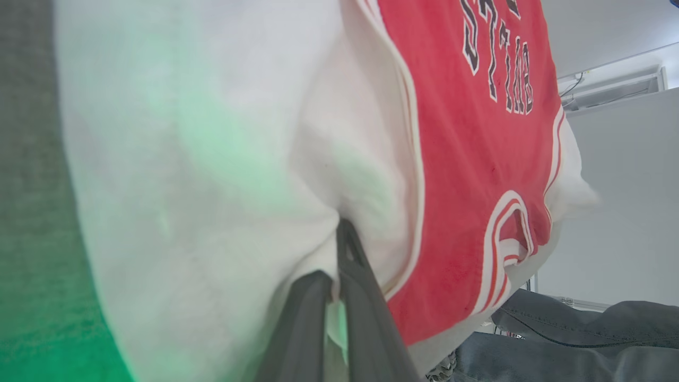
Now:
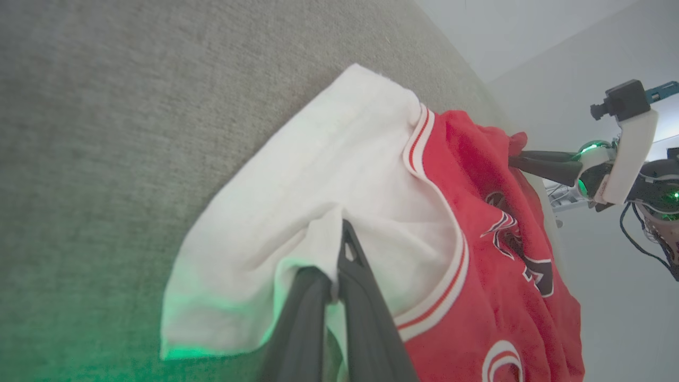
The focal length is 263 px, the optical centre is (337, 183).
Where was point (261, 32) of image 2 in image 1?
out of view
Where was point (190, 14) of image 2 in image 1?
out of view
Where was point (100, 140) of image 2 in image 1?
out of view
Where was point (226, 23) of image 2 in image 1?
out of view
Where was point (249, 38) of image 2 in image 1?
out of view
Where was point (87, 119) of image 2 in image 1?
out of view
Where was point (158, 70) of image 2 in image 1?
out of view
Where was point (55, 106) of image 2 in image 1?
out of view
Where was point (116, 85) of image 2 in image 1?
out of view
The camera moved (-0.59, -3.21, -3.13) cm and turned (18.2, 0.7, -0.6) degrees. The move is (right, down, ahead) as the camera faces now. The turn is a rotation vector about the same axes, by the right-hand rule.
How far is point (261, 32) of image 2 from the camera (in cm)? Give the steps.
Match in image 1: out of view, so can't triangulate
Estimated depth ≈ 11.8 cm
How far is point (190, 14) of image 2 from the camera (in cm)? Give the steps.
Match in image 1: out of view, so can't triangulate
Estimated depth ≈ 10.0 cm
